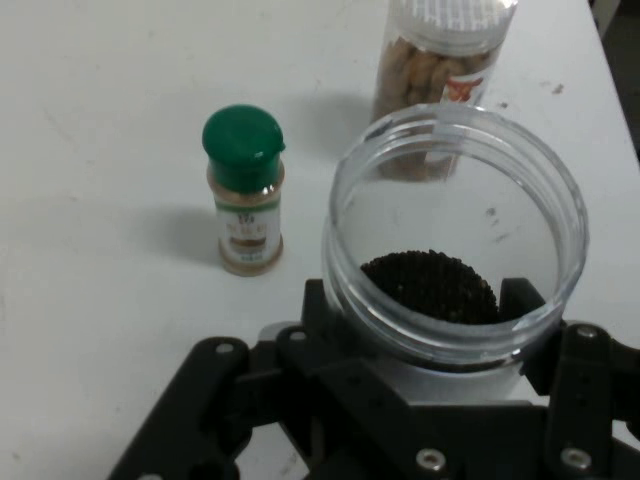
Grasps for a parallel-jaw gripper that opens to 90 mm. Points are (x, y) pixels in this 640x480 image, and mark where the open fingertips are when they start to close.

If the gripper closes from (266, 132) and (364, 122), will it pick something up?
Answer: No

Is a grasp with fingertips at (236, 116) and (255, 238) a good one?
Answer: Yes

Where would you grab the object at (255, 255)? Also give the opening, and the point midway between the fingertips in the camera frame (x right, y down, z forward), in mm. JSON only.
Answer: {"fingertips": [[184, 178], [304, 169]], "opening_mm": 59, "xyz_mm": [-37, -32, 298]}

